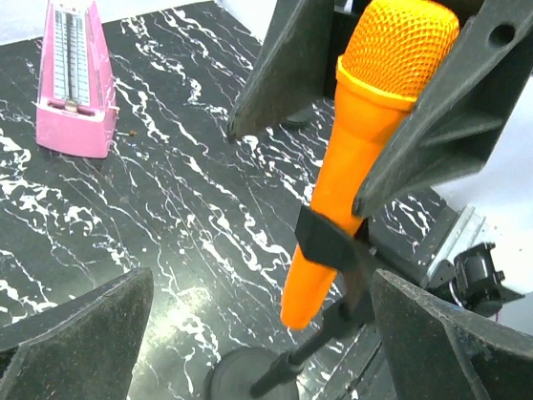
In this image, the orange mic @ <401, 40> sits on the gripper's right.
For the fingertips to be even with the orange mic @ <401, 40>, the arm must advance 0.071 meters.
